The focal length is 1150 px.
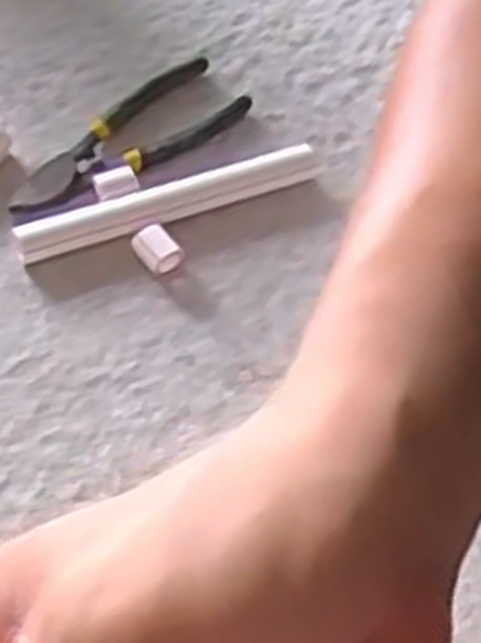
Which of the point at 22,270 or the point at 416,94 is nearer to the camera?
the point at 416,94

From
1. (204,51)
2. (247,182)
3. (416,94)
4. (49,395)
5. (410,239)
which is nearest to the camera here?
(410,239)

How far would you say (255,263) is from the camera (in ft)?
2.091

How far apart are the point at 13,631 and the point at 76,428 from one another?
0.358 m

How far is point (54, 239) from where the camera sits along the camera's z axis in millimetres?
617

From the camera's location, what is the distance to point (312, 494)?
0.747 ft

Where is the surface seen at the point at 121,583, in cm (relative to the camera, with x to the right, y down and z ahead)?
(-2.1, 4.6, 20.8)

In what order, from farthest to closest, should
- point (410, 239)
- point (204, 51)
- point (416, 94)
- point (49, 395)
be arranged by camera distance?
point (204, 51) → point (49, 395) → point (416, 94) → point (410, 239)

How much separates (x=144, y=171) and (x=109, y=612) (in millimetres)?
469

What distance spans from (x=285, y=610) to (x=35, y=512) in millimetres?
359

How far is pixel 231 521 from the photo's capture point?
219 millimetres

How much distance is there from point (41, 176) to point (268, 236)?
13.3 cm

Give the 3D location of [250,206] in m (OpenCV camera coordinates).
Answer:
(0.006, -0.066, 0.656)

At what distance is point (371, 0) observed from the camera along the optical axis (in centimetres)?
76.0

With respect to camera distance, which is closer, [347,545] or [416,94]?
[347,545]

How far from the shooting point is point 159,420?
0.586 m

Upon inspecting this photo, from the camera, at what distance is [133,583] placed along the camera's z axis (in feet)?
0.680

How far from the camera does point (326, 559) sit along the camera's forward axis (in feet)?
0.727

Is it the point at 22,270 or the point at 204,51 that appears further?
the point at 204,51

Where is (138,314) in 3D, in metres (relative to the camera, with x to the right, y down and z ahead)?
(-0.055, -0.004, 0.614)

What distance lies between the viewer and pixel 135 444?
577 millimetres

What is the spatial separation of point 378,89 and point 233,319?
20.0 centimetres

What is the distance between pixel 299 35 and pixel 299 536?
0.566 m
